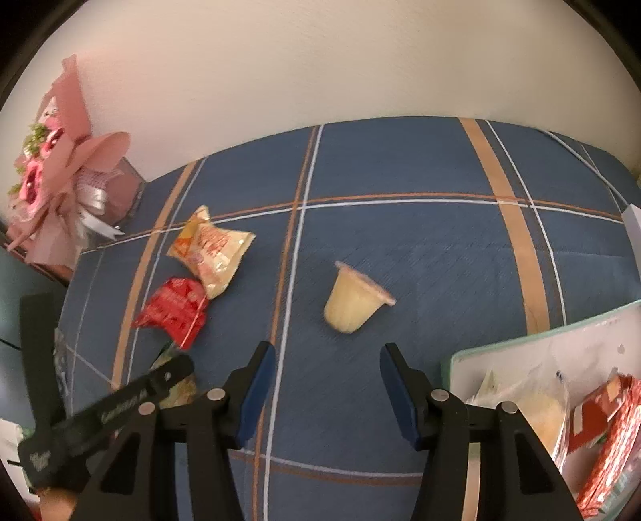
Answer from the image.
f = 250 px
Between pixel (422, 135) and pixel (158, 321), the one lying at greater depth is pixel (422, 135).
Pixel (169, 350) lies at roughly 198 mm from the camera.
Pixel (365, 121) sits 279 mm from the camera.
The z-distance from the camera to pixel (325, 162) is 258 mm.
